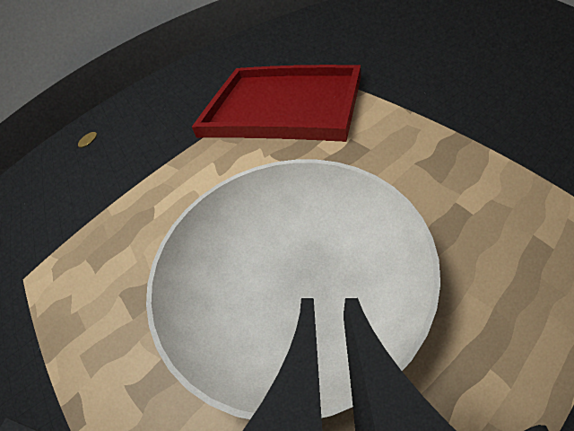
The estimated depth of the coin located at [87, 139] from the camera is 33cm.
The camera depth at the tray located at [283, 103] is 29cm.
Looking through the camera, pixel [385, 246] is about 18cm away.
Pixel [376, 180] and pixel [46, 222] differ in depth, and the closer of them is pixel [376, 180].
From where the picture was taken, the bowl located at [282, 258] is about 19cm away.
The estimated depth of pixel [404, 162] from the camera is 23cm.
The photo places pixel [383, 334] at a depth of 15cm.
